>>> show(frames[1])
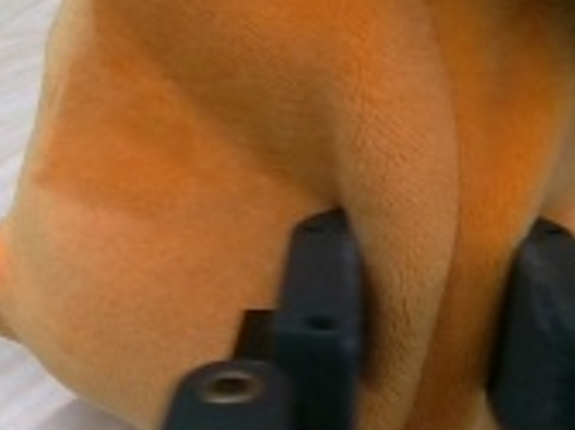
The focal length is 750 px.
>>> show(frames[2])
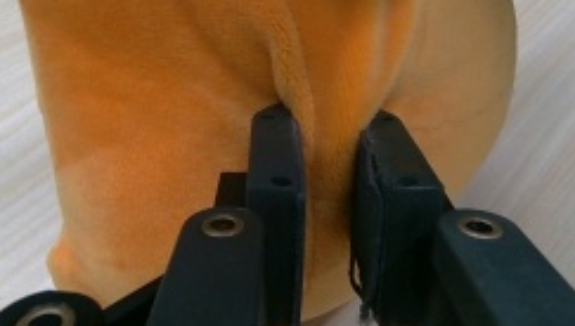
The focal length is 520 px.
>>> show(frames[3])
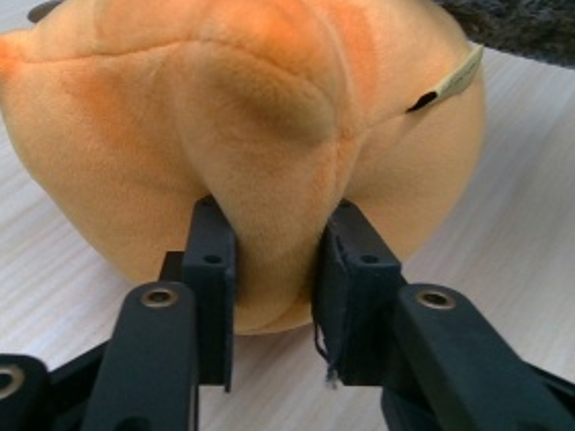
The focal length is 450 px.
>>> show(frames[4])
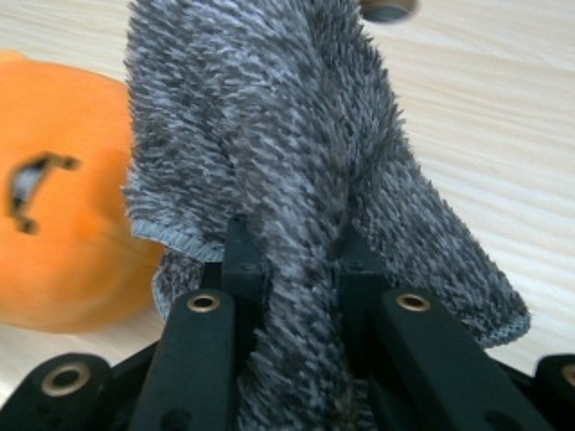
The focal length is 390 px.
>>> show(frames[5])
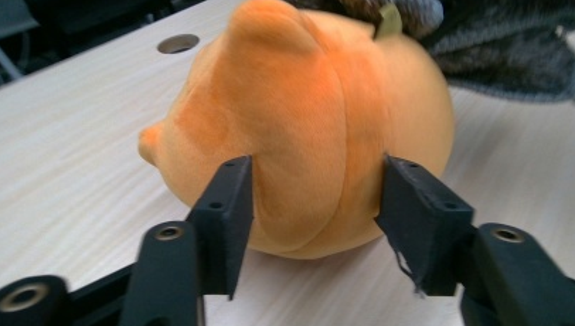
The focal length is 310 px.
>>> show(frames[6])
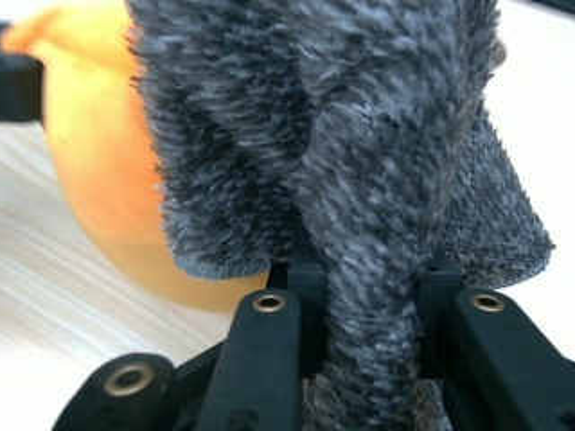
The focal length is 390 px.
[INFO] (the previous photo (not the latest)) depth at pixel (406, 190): 3.4 inches
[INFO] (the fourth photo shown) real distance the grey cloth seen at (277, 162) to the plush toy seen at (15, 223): 4.8 inches
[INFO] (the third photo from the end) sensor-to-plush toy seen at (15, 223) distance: 5.6 inches
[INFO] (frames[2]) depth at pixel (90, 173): 4.7 inches
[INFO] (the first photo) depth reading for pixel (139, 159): 4.3 inches
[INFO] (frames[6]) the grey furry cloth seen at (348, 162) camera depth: 2.7 inches
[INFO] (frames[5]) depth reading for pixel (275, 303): 6.0 inches
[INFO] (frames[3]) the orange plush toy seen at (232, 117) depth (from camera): 3.0 inches
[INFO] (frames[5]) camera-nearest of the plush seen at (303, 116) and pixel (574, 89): The plush seen at (303, 116)
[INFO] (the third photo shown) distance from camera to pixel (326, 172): 3.4 inches
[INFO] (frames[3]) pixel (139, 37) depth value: 3.7 inches
